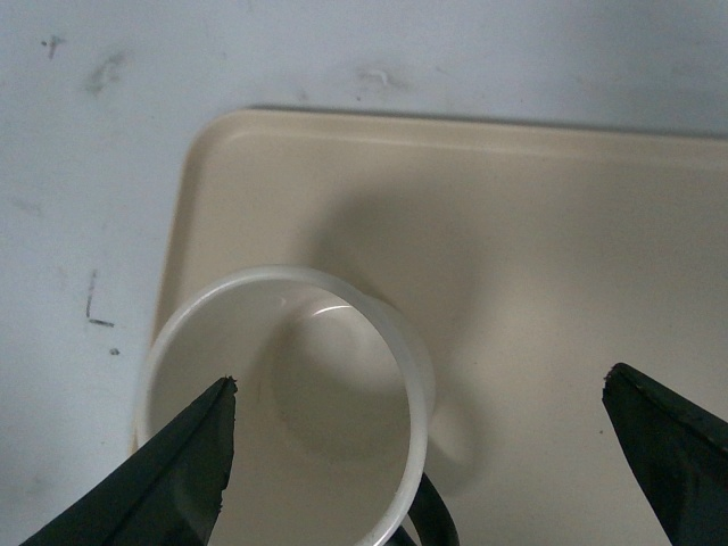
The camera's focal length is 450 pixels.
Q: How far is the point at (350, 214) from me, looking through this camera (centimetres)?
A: 22.9 centimetres
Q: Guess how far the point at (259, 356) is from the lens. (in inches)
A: 8.9 inches
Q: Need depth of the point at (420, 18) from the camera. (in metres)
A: 0.235 metres
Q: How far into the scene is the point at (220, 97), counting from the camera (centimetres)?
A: 25.5 centimetres
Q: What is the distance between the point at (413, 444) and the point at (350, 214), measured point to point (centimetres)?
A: 12.8 centimetres
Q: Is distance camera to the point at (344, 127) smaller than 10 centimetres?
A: No
